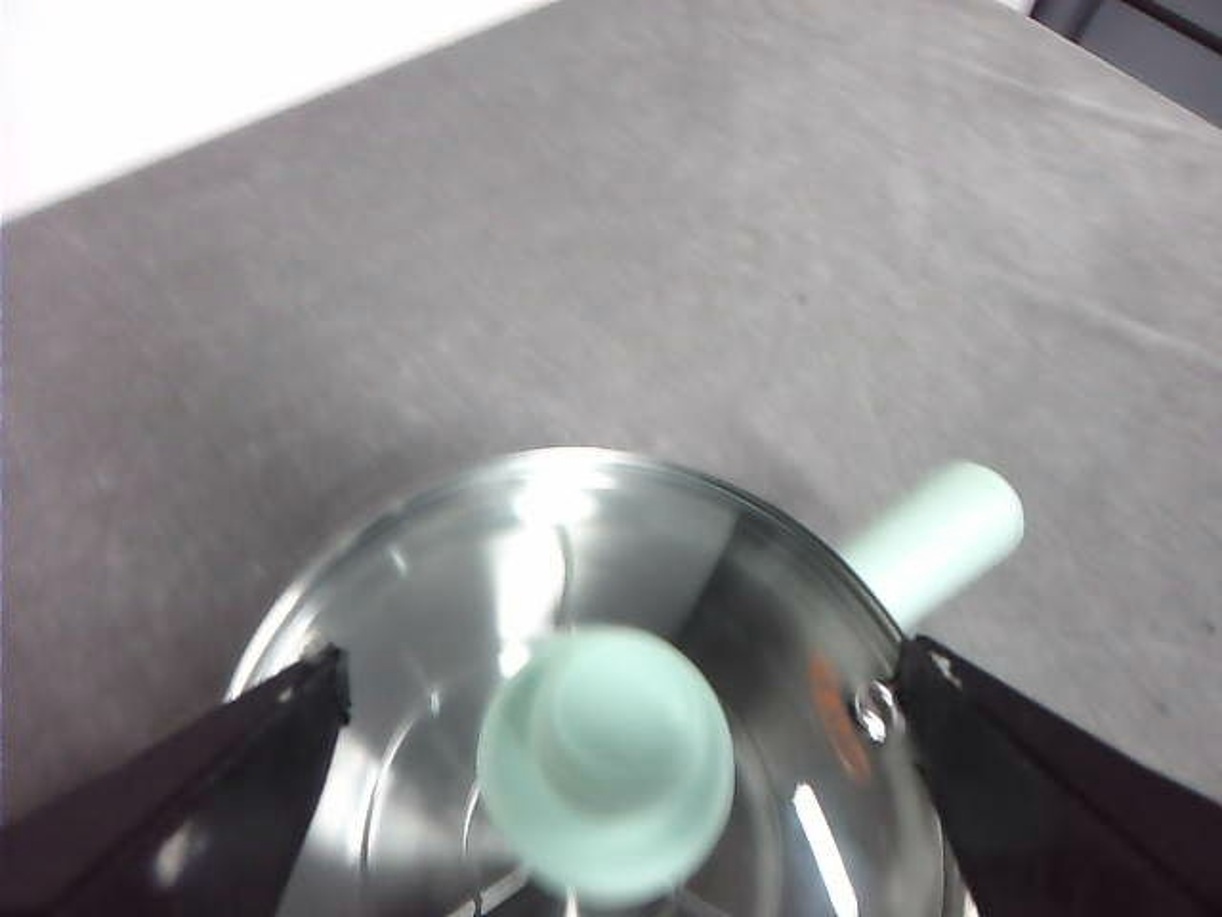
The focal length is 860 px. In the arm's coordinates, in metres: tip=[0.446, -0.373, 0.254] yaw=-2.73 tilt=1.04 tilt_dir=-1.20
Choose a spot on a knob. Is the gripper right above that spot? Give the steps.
Knob: at (606, 767)
Going straight down, the gripper lands at: (618, 746)
Offset right in the image ≈ -0.003 m
Offset up in the image ≈ -0.003 m
Image right, in the arm's axes = (cos(yaw), sin(yaw)) = (cos(-2.73), sin(-2.73)) = (-0.916, -0.400)
Image up, in the arm's axes = (-sin(yaw), cos(yaw)) = (0.400, -0.916)
Move = offset right × image right + offset up × image up = -0.003 × (-0.916, -0.400) + (-0.003) × (0.400, -0.916) = (0.002, 0.004) m
New position = tip + move = (0.446, -0.373) + (0.002, 0.004) = (0.448, -0.369) m
Length of the move = √(0.002² + 0.004²) = 0.004 m
Lined up (within 0.02 m)? 0.004 < 0.02, so yes
